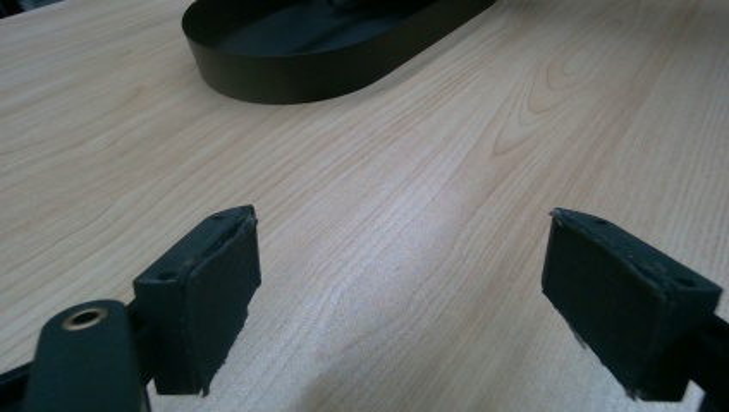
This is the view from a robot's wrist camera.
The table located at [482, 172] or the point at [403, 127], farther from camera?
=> The point at [403, 127]
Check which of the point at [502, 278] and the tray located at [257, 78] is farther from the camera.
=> The tray located at [257, 78]
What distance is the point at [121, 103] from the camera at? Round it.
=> 24 centimeters
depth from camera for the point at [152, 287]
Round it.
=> 6 centimeters
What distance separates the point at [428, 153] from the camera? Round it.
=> 19 centimeters
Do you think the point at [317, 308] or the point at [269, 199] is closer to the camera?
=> The point at [317, 308]
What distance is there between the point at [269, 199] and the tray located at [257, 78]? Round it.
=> 9 centimeters
